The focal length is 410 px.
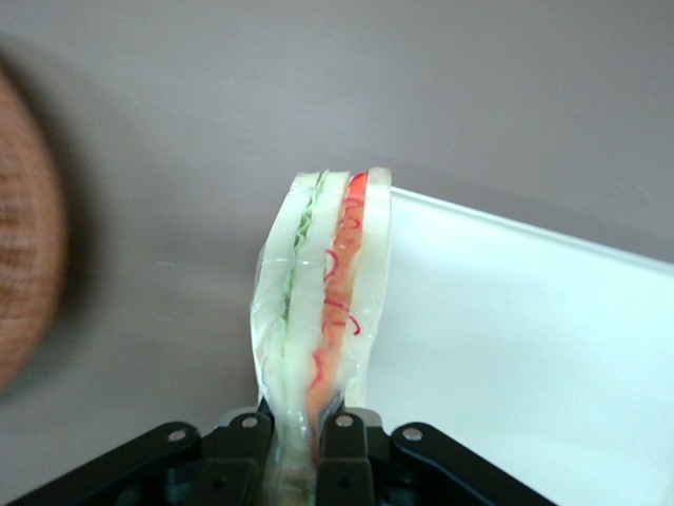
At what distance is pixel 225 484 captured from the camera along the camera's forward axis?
85 mm

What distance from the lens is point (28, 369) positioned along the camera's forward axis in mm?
313

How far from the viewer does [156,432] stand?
0.359 feet

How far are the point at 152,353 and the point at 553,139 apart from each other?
0.344 meters

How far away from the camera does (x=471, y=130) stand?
296mm

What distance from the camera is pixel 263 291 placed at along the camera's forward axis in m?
0.153

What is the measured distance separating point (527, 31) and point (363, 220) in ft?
0.726

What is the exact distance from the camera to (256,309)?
0.491 feet

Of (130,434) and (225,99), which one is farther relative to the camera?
(130,434)

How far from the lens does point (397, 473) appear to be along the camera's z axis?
105 millimetres

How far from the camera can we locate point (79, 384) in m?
0.318

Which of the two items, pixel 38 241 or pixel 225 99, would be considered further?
pixel 225 99

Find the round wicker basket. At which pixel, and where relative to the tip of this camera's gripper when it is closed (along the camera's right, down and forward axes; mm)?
[26,264], offset (-176, -49, 81)

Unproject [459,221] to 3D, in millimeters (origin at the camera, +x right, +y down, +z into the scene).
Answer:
(90, -27, 305)

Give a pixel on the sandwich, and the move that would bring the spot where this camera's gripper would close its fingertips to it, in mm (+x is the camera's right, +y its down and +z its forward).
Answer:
[321, 295], offset (5, -39, -14)

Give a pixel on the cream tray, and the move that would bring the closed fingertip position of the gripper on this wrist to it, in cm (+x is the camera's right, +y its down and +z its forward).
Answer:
(527, 348), offset (16.2, 1.9, 16.2)

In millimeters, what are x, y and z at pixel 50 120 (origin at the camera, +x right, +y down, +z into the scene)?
(-201, -96, 282)

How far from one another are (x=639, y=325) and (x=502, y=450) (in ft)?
0.495

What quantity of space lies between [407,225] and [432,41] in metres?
0.130

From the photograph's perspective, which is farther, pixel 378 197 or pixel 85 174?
pixel 85 174
